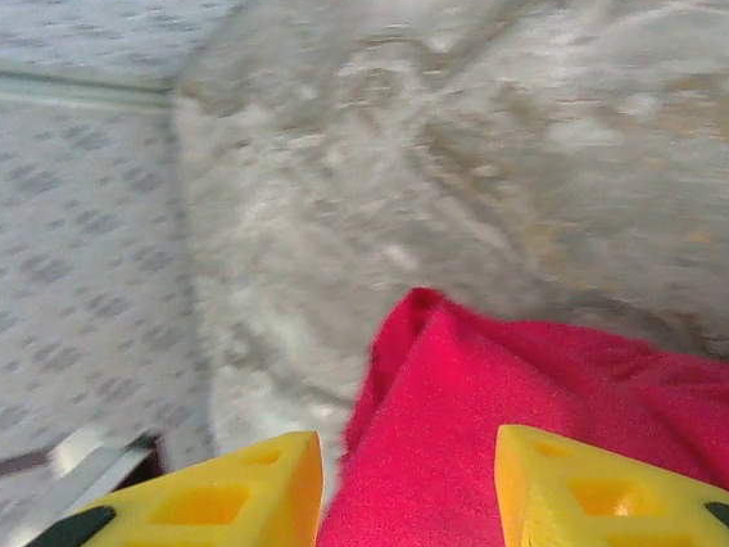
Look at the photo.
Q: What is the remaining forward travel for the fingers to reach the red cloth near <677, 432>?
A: 5 cm
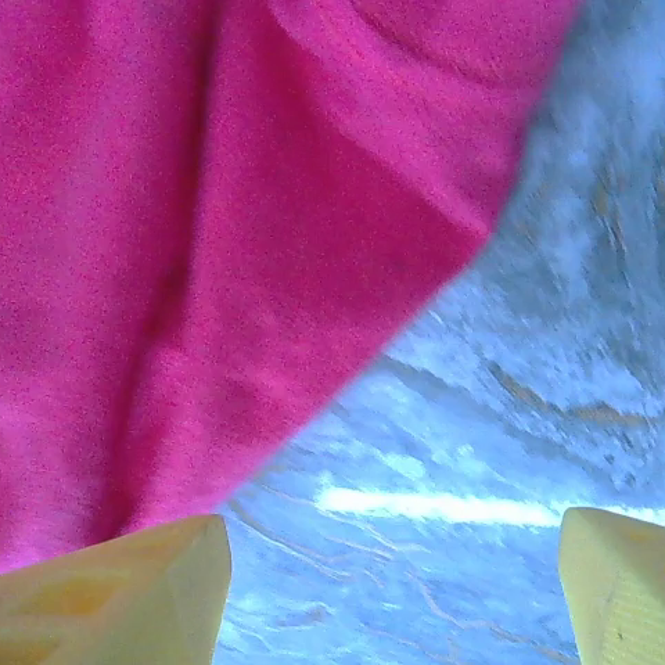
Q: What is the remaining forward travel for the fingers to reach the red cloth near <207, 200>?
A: 7 cm
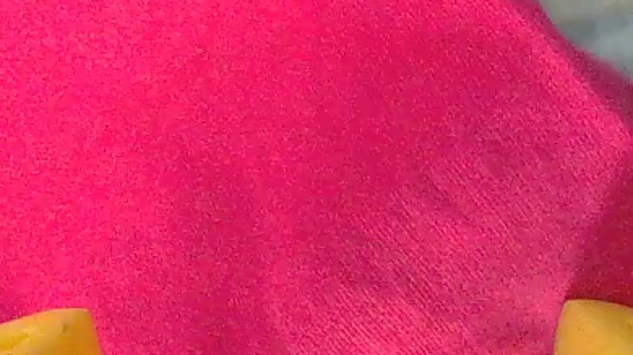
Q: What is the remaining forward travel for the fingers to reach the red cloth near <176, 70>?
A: 5 cm
